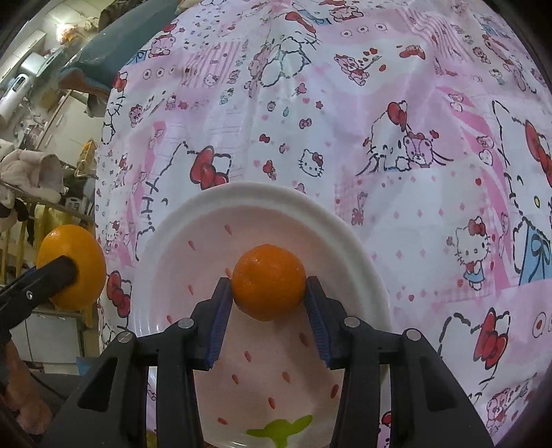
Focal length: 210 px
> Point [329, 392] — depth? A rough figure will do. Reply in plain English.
Estimated at 4 in.
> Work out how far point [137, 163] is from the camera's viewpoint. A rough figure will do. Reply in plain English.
That's 8 in.
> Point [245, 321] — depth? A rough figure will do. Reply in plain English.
Somewhere near 5 in.
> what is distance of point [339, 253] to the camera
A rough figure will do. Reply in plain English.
The depth is 4 in.
